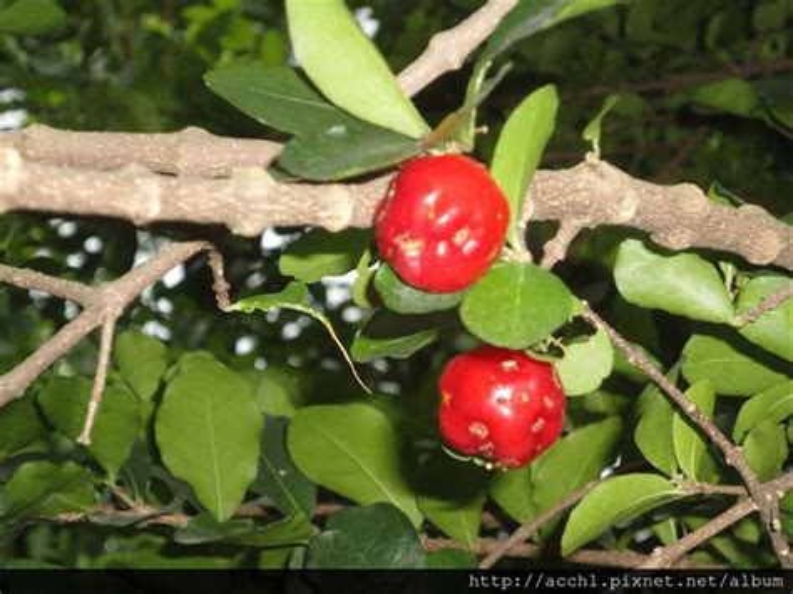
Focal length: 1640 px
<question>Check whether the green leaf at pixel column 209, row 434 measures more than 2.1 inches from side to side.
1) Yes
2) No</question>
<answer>2</answer>
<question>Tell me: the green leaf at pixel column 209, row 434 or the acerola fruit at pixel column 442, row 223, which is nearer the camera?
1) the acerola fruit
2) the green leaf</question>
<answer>1</answer>
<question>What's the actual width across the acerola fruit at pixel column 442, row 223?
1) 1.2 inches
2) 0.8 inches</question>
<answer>2</answer>
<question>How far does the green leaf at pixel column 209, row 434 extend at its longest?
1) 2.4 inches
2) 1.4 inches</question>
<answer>2</answer>
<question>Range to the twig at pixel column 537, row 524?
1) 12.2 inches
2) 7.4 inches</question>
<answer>1</answer>
